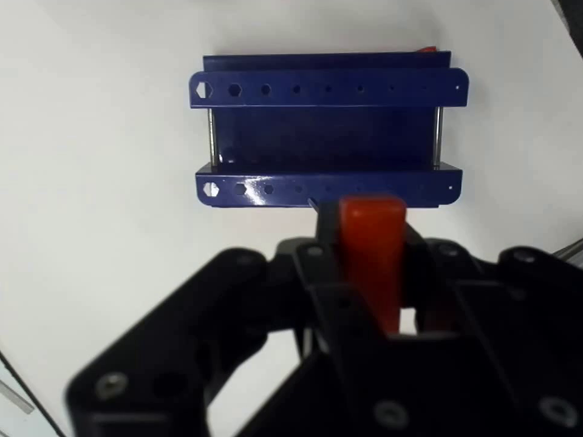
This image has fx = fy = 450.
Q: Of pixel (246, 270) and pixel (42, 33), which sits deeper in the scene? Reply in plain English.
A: Seen from the camera, of pixel (246, 270) and pixel (42, 33) the further one is pixel (42, 33).
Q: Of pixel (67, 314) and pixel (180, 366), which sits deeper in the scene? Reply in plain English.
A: Seen from the camera, of pixel (67, 314) and pixel (180, 366) the further one is pixel (67, 314).
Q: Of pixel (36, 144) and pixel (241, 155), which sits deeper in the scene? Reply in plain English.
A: Seen from the camera, of pixel (36, 144) and pixel (241, 155) the further one is pixel (36, 144).
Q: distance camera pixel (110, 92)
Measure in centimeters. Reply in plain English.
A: Relative to the camera, pixel (110, 92) sits at a depth of 43 cm.
